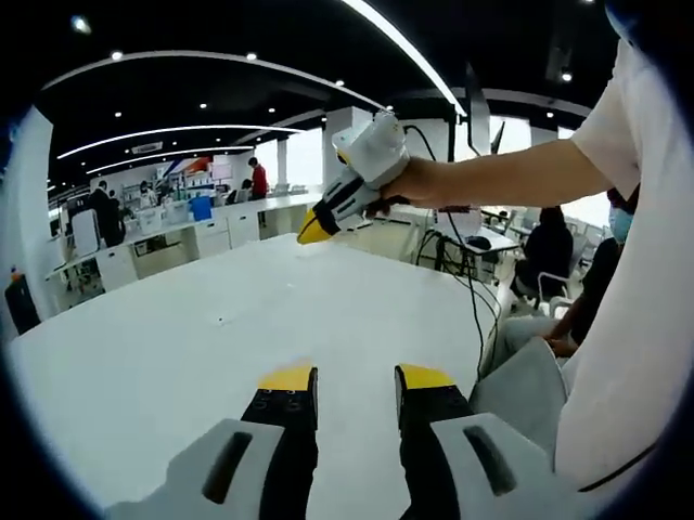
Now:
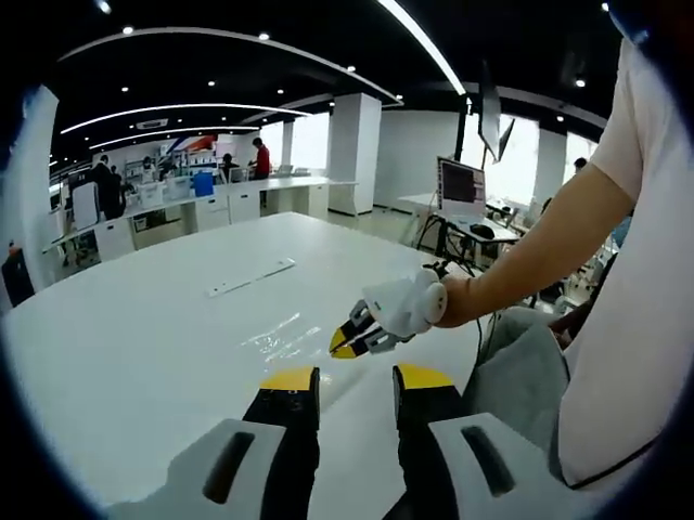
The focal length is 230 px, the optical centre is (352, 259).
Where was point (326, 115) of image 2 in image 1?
[319, 131]
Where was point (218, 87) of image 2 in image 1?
[210, 108]
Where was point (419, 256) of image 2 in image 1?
[418, 272]
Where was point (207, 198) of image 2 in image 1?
[206, 222]
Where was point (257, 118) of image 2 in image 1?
[251, 138]
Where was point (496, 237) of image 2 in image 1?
[493, 247]
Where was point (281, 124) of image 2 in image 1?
[275, 142]
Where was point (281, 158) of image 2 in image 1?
[277, 177]
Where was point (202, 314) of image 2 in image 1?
[209, 343]
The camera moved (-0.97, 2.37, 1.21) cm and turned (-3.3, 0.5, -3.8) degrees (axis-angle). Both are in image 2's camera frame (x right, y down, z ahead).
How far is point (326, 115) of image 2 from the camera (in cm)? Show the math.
Match in image 1: (319, 131)
Lens distortion: too large to triangulate
Depth by eye ≈ 486.5 cm
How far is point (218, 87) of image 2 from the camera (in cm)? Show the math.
Match in image 1: (210, 108)
Lens distortion: too large to triangulate
Depth by eye ≈ 301.0 cm
